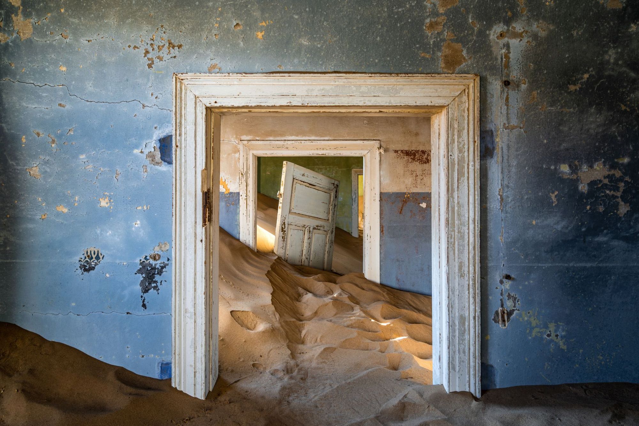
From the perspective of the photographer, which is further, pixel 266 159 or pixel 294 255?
pixel 266 159

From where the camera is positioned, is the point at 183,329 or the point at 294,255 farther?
the point at 294,255

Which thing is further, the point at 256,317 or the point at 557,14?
the point at 256,317

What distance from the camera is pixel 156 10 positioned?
184 cm

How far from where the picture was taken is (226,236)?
4.25 metres

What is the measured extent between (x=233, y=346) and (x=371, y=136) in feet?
9.08

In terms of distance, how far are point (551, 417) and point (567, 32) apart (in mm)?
1876

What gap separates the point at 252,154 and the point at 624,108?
3.51 metres

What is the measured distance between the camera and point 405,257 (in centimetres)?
430

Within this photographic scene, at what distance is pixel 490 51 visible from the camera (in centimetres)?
186

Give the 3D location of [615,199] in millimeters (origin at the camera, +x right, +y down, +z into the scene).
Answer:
(1529, -69, 1920)

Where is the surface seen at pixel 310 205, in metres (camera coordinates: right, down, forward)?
(-0.13, -0.11, 5.15)

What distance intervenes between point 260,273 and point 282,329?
0.95 metres

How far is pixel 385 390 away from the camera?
2162 mm

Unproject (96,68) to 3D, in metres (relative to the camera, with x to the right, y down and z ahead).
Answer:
(-1.11, -0.72, 1.85)

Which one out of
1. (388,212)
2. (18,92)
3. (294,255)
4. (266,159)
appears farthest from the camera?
(266,159)

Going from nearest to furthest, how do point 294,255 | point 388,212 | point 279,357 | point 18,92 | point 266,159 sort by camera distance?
1. point 18,92
2. point 279,357
3. point 388,212
4. point 294,255
5. point 266,159

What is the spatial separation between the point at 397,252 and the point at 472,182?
2504mm

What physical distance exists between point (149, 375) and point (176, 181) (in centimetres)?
102

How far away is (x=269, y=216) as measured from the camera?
7.59m

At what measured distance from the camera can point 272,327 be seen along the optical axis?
115 inches

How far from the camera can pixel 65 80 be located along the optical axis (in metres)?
1.85

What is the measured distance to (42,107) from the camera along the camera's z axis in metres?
1.85
